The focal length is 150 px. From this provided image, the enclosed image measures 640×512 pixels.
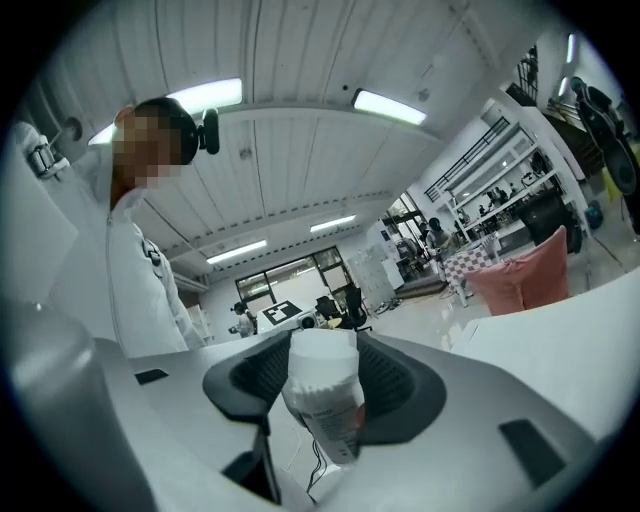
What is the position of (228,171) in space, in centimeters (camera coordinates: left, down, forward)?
(123.7, -112.6, 160.7)

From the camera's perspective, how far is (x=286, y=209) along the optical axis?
9.735 ft

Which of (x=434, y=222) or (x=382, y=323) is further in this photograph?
(x=382, y=323)

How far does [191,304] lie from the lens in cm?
334.1

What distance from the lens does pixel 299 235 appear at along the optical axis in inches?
171.34

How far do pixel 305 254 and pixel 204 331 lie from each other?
3741 millimetres

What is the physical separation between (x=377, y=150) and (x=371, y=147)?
0.628 feet

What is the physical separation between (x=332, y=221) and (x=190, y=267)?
377.9 cm

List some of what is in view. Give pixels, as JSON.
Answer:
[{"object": "white lid", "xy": [322, 351]}]

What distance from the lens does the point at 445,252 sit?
2.126m

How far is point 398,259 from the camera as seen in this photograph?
5.306 metres

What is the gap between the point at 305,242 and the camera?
199.14 inches

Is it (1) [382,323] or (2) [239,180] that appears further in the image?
(1) [382,323]

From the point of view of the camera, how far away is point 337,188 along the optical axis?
9.808 feet

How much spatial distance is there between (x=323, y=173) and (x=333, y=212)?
1.465 m

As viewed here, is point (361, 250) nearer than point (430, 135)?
No

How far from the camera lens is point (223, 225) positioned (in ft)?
8.161

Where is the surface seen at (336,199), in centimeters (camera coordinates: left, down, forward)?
(-28.4, -137.7, 338.2)
